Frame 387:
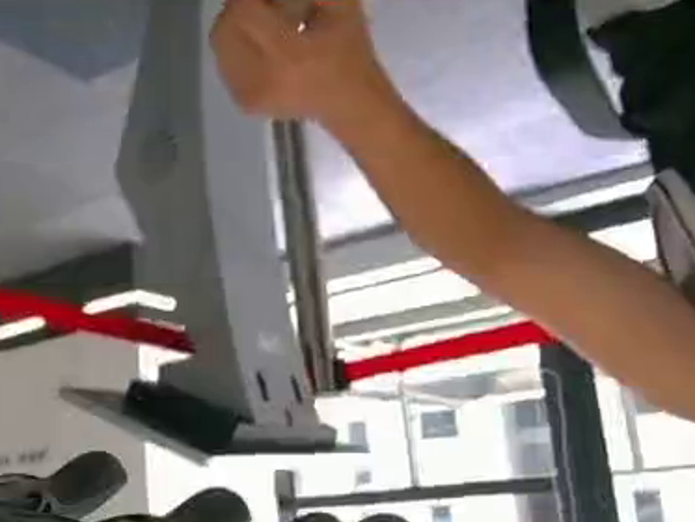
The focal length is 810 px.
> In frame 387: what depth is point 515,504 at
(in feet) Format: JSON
{"answer_ft": 12.5}
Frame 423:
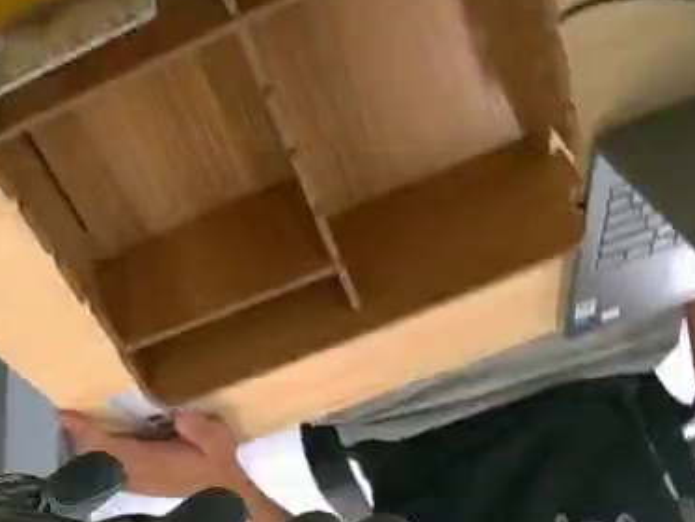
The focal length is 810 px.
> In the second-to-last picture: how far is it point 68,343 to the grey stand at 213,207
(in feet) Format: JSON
{"answer_ft": 8.2}
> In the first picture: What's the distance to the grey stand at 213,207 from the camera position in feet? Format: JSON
{"answer_ft": 4.3}
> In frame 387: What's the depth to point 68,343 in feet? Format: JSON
{"answer_ft": 11.6}
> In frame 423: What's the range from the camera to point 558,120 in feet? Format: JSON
{"answer_ft": 1.1}
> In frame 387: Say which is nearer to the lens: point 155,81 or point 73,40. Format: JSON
{"answer": "point 155,81"}
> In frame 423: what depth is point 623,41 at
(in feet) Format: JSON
{"answer_ft": 1.5}
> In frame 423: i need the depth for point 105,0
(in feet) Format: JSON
{"answer_ft": 0.8}
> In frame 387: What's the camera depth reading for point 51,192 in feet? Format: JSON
{"answer_ft": 9.2}
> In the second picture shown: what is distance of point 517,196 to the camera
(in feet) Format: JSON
{"answer_ft": 1.2}
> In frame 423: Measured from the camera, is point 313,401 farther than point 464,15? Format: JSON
{"answer": true}
